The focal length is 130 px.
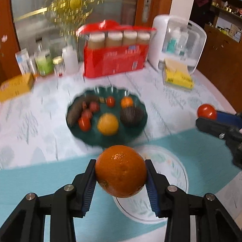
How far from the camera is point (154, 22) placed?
0.48 meters

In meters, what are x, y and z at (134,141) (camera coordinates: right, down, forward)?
(0.037, 0.056, 0.361)

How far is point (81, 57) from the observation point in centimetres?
62.7

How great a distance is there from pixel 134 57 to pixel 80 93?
0.892 ft

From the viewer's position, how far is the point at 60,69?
1.764 feet

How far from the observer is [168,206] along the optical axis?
6.0 cm

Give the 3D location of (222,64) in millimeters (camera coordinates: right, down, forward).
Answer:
(1553, -896, 1441)

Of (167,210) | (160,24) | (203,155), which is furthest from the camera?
(160,24)

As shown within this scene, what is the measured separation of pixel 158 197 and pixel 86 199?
4.3 centimetres

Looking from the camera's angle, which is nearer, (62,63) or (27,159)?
(27,159)

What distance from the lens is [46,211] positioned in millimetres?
56

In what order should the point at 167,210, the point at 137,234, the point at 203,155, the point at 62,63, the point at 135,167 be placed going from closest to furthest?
the point at 167,210 → the point at 135,167 → the point at 137,234 → the point at 203,155 → the point at 62,63

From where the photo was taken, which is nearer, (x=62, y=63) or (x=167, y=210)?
(x=167, y=210)

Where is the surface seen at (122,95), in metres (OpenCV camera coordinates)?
(0.006, -0.088, 0.450)

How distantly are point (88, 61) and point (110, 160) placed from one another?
0.45m

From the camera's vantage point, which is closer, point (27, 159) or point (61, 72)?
point (27, 159)

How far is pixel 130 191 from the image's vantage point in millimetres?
89

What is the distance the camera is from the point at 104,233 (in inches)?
8.14

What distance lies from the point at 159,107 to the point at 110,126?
21.4 cm

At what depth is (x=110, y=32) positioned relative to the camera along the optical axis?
0.40m

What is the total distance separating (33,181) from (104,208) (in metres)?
0.19

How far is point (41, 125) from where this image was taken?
14.38 inches

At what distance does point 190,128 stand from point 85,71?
0.46m
